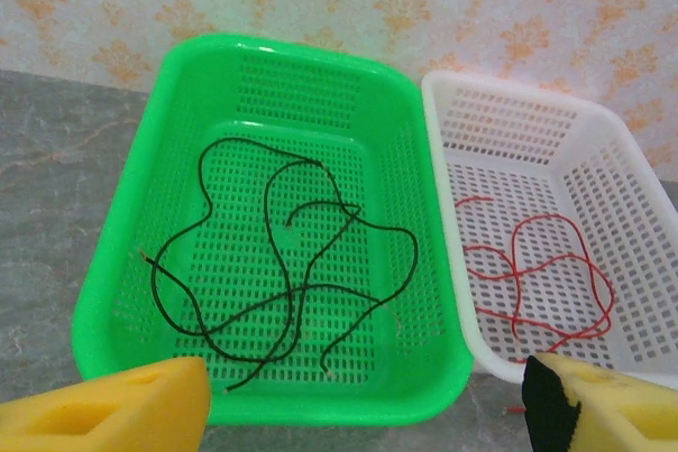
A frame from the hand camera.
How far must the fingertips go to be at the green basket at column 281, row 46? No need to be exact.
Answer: 437 millimeters
